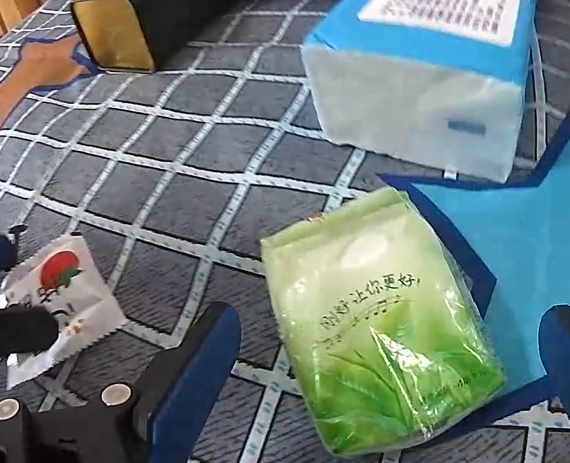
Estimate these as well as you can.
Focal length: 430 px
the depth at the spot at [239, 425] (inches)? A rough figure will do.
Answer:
5 in from the camera.
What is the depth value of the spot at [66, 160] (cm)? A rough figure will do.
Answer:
Looks like 23 cm.
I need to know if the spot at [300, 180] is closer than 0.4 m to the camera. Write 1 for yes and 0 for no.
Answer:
1
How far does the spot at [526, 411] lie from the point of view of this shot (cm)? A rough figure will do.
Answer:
Roughly 11 cm from the viewpoint.
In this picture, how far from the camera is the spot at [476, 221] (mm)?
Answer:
It's about 152 mm away.
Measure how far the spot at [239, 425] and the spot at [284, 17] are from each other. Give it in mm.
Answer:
That's roughly 263 mm.
